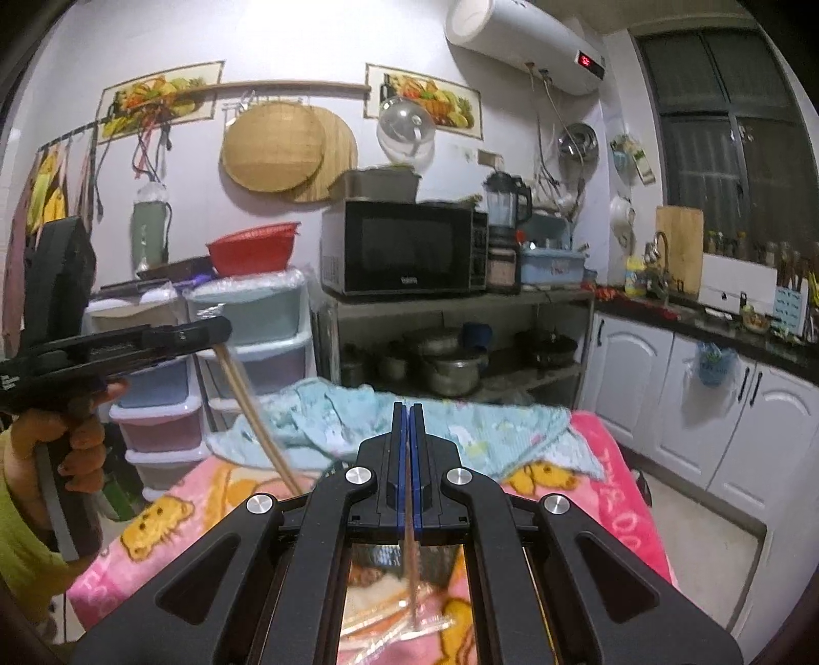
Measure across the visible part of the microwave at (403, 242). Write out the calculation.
Actual size ≈ 25.6 cm
Edges: (402, 295), (405, 203)
Apparent size = √((405 − 402)² + (295 − 203)²) = 92 px
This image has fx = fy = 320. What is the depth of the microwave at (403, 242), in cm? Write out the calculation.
Depth = focal length × actual size / apparent size = 320 × 25.6 / 92 = 89.0 cm
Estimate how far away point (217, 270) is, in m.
0.740
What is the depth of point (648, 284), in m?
1.379
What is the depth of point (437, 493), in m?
0.077
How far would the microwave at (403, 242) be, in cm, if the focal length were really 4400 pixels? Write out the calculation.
Depth = focal length × actual size / apparent size = 4400 × 25.6 / 92 = 1224.3 cm
